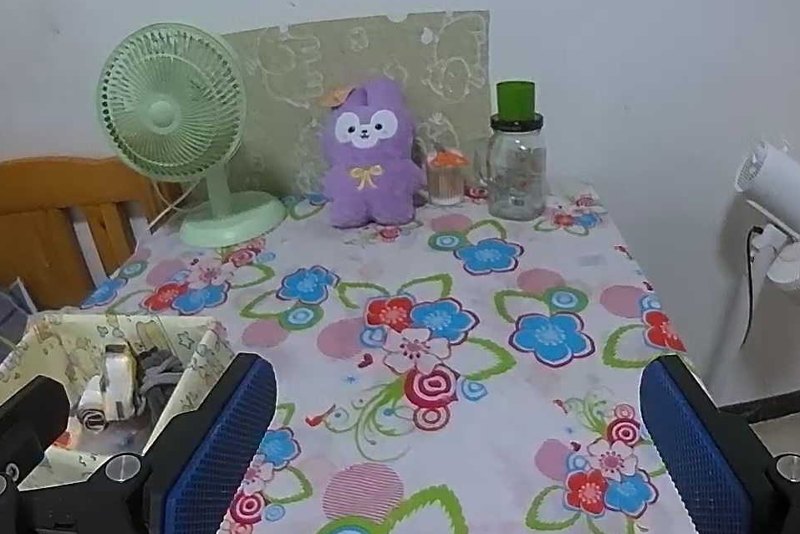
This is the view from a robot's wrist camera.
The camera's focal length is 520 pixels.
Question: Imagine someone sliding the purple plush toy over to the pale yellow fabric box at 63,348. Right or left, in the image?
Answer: Left.

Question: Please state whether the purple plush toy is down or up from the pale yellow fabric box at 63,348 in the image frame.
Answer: Up.

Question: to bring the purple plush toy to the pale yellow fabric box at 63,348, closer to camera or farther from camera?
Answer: Closer.

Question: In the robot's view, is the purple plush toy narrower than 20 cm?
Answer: Yes.

